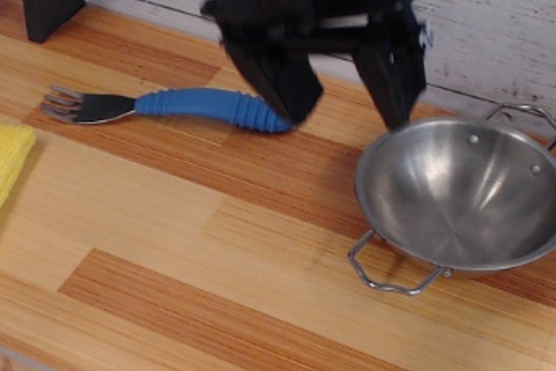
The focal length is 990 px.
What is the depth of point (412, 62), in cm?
41.6
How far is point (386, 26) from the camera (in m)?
0.38
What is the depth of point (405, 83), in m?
0.42
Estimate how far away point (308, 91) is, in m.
0.46
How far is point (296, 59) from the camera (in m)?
0.45
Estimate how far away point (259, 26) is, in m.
0.43
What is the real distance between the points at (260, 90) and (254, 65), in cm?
1.7
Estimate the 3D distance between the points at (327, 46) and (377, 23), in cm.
3.0
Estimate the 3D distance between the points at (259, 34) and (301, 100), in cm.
4.1
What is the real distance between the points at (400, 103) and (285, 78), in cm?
6.2
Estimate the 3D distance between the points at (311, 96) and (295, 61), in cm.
2.1
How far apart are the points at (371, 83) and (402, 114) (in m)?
0.02
